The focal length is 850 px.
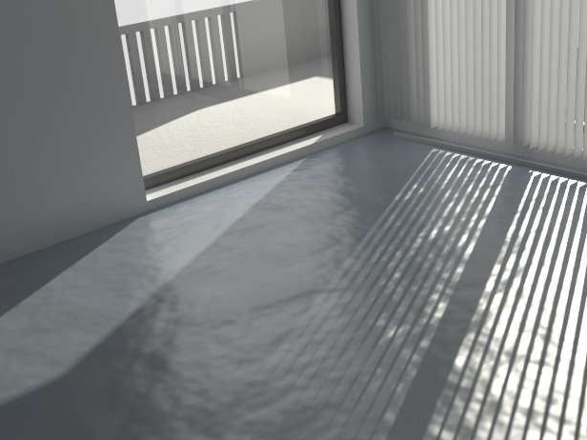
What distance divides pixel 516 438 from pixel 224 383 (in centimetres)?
182

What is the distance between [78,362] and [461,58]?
205 inches

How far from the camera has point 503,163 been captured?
8659 mm

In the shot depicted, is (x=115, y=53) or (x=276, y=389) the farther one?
(x=115, y=53)

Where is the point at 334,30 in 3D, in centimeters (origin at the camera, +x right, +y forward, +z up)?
(48, 966, 218)

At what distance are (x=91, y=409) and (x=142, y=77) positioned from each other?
3.97 metres

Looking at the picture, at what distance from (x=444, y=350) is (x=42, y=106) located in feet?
13.3

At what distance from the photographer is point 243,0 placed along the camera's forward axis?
8809mm

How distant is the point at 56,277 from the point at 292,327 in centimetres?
225

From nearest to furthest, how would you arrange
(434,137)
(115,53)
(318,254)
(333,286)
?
(333,286) < (318,254) < (115,53) < (434,137)

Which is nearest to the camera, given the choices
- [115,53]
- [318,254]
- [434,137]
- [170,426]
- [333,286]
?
[170,426]

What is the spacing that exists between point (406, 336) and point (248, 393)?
1167 millimetres

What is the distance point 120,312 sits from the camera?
6349 millimetres

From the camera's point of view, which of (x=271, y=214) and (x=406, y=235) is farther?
(x=271, y=214)

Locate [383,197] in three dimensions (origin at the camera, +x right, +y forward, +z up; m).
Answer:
(0.86, 8.06, 0.21)

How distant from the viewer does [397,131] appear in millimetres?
9978

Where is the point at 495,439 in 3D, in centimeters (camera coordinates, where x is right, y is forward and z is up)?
(110, 459, -120)

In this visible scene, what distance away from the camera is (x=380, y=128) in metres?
10.2

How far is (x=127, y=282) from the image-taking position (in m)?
6.82

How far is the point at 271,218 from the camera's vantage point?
7.81m

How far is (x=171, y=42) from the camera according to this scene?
27.4 feet

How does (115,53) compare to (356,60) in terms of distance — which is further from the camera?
(356,60)

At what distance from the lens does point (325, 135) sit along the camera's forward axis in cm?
973
